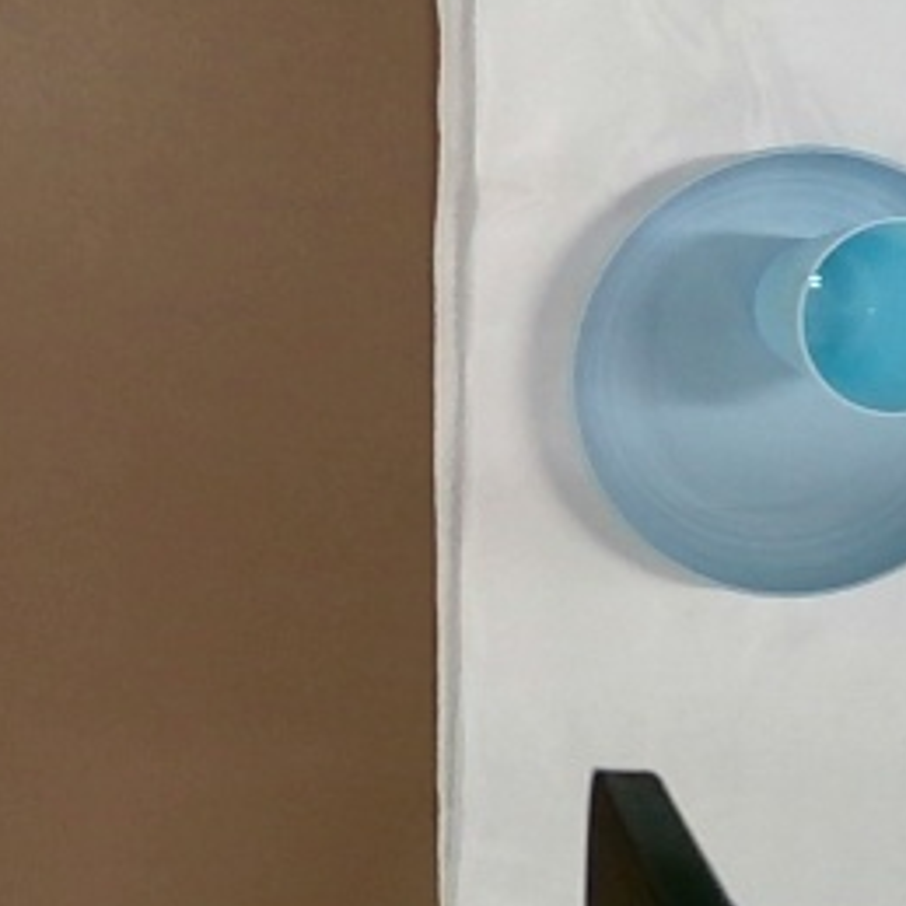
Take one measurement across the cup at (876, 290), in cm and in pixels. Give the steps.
Actual size ≈ 8.1 cm
Edges: (876, 222), (876, 414)
Size in the image = 414 − 222 = 192 px
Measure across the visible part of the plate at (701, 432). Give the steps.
Actual size ≈ 19.7 cm
Edges: (799, 148), (799, 592)
Size in the image = 592 − 148 = 444 px
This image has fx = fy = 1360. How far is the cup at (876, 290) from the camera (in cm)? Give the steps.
Depth = focal length × actual size ÷ size in the image = 1360 × 8.1 ÷ 192 = 57.4 cm
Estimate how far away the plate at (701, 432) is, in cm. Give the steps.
Depth = focal length × actual size ÷ size in the image = 1360 × 19.7 ÷ 444 = 60.3 cm
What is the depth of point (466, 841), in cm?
64.1
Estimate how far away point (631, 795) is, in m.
0.140
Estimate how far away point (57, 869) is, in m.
0.652
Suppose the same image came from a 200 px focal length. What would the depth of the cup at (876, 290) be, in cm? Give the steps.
Depth = focal length × actual size ÷ size in the image = 200 × 8.1 ÷ 192 = 8.4 cm
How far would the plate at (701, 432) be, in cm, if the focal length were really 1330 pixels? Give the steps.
Depth = focal length × actual size ÷ size in the image = 1330 × 19.7 ÷ 444 = 59.0 cm
